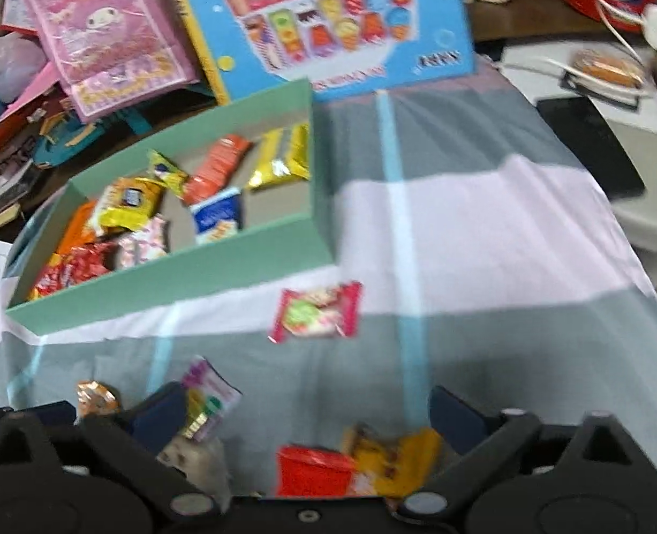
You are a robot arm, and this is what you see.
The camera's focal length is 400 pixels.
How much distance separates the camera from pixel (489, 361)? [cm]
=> 23.2 cm
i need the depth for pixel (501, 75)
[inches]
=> 16.9 in
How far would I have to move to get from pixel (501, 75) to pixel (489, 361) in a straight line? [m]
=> 0.380 m
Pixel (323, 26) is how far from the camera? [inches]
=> 16.4 in
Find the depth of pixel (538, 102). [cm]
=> 39.9 cm
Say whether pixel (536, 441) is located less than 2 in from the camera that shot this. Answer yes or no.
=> no
